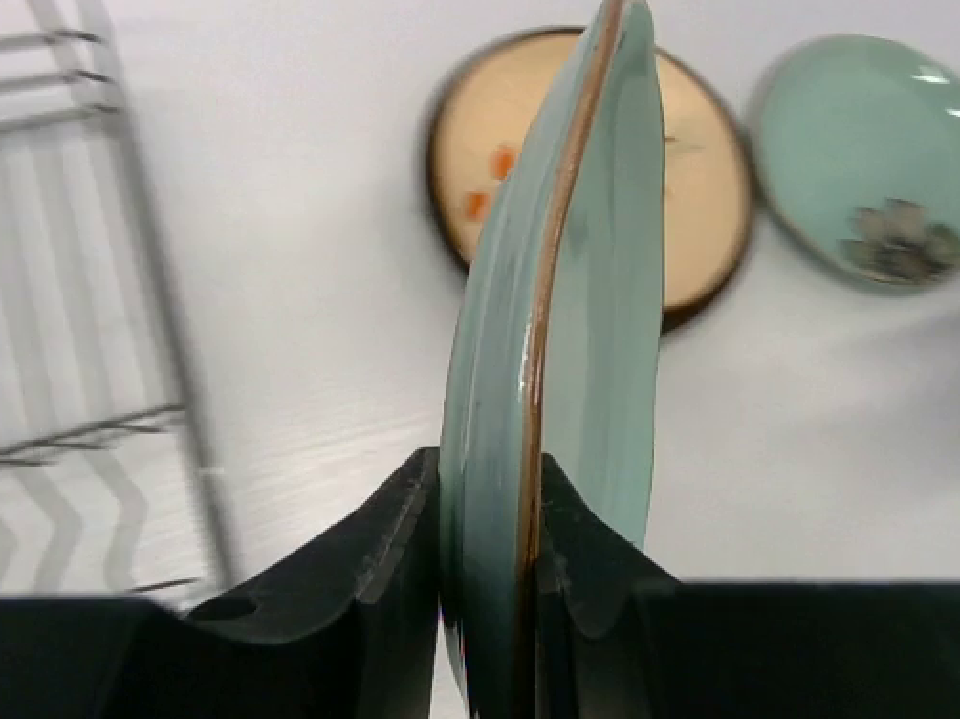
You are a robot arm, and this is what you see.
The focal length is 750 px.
> Ignore everything else; how wide is the flower @ <897, 251> (centimeters)? Round it. Leave out the unit.
8
> What's the z-distance of the flower @ <897, 251> from the camera (centimeters)? Round it. Leave out the unit.
53
> please estimate depth for the pale mint round plate @ <876, 148>
[centimeters] Round it. Leave out the unit.
56
> Range to the dish rack (centimeters)? Round it. Leave out the unit.
41
